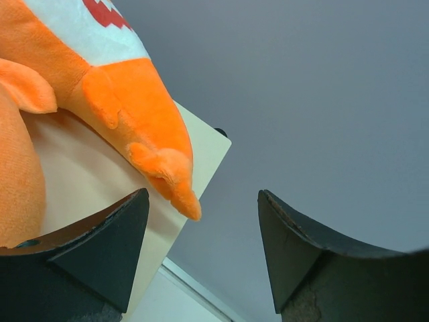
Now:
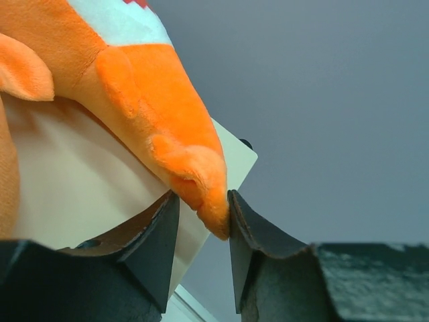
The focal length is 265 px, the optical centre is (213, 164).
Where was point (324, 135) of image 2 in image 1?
[289, 120]
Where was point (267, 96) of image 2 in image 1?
[237, 88]
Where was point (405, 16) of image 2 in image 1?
[346, 17]
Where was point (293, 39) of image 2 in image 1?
[256, 37]
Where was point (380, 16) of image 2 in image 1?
[326, 17]
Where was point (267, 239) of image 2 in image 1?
on the gripper
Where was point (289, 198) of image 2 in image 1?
[265, 177]
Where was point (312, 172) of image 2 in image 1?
[282, 153]
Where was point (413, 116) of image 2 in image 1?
[360, 100]
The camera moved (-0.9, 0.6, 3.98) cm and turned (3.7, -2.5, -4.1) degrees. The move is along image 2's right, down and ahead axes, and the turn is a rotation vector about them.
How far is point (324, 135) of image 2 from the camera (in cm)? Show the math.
In image 1: (289, 120)
Lens distortion: small
Without the rotation = (289, 120) rotated by (-3.7, 2.5, 4.1) degrees = (303, 143)
Disparity in x = 303 - 324 = -21 px
Pixels from centre = 303 - 213 = 90 px
Depth = (focal length * move right - pixels from centre * move ahead) / disparity = (265 * (-0.9) - 90 * 3.98) / (-21) = (-238.5 - 358.2) / (-21) = -596.7 / (-21) = 28.4 cm
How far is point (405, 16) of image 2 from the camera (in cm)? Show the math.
In image 1: (346, 17)
Lens distortion: small
Without the rotation = (346, 17) rotated by (-3.7, 2.5, 4.1) degrees = (366, 46)
Disparity in x = 366 - 405 = -39 px
Pixels from centre = 366 - 213 = 153 px
Depth = (focal length * move right - pixels from centre * move ahead) / disparity = (265 * (-0.9) - 153 * 3.98) / (-39) = (-238.5 - 608.94) / (-39) = -847.44 / (-39) = 21.7 cm
